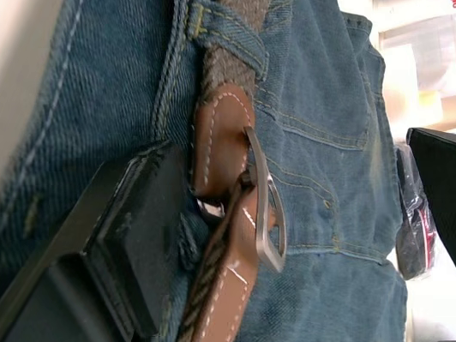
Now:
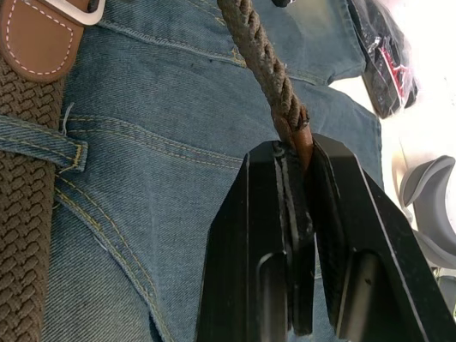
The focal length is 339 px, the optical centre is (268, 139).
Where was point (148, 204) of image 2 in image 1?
out of view
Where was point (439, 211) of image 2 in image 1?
out of view
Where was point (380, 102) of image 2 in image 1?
[407, 263]
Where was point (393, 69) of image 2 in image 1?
[427, 234]
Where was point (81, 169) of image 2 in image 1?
out of view
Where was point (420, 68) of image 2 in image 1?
hidden
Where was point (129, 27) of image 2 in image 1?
hidden
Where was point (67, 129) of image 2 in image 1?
out of view
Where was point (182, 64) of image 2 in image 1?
[302, 271]
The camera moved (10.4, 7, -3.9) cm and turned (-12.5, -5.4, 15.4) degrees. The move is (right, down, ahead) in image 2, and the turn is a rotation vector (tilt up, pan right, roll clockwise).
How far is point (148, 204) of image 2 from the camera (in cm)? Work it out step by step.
Same point in image 1: out of view, so can't triangulate
Estimated depth ≈ 17.9 cm
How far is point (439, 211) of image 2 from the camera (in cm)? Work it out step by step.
Same point in image 1: out of view, so can't triangulate
Estimated depth ≈ 54.3 cm
